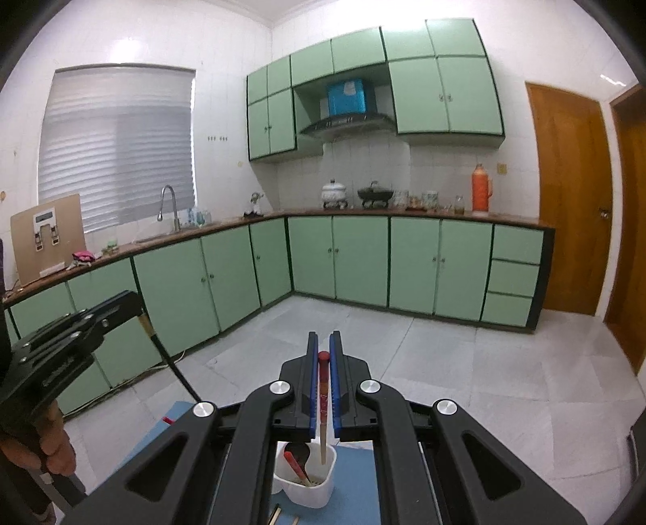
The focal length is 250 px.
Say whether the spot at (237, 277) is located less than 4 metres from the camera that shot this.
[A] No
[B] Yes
B
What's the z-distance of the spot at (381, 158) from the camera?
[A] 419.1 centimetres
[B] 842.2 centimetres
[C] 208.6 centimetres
C
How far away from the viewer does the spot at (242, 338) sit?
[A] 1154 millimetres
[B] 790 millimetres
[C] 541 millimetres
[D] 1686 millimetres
D
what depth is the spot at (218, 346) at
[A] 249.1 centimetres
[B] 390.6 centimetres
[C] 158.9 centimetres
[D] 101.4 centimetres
C
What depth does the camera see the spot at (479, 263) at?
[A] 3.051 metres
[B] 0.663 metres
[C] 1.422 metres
C
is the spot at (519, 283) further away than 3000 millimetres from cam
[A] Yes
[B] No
B
